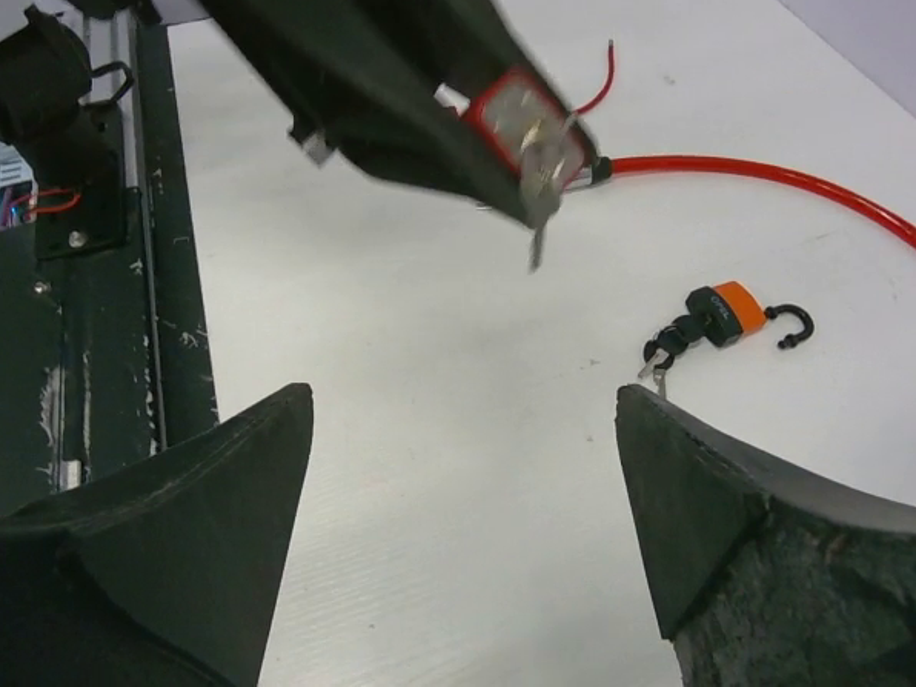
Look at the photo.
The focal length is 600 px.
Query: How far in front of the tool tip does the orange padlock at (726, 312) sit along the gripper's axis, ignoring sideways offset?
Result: 0.206 m
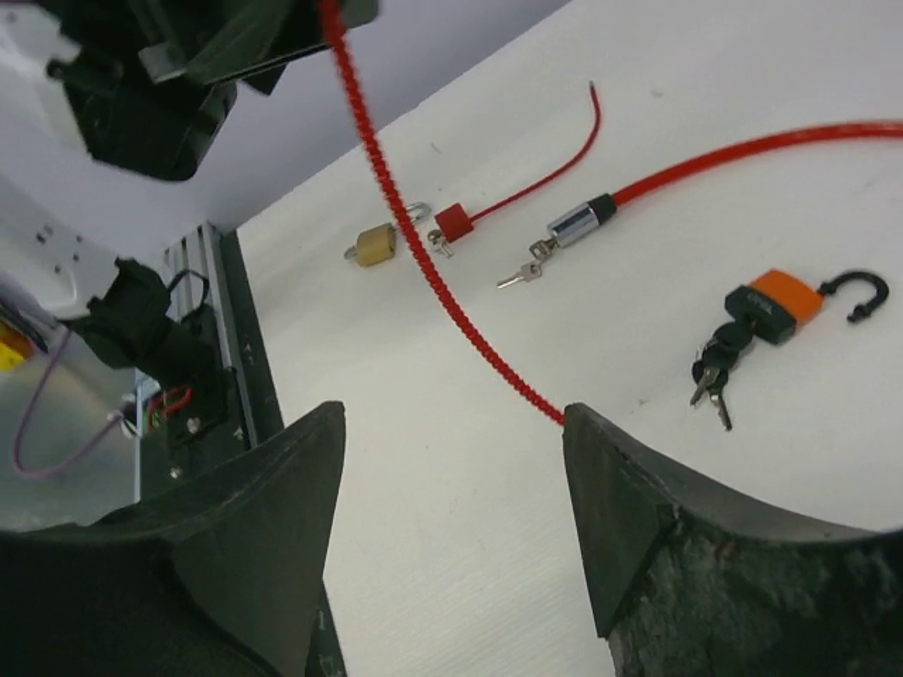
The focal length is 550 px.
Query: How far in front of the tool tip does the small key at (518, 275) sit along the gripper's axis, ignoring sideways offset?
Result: 0.286 m
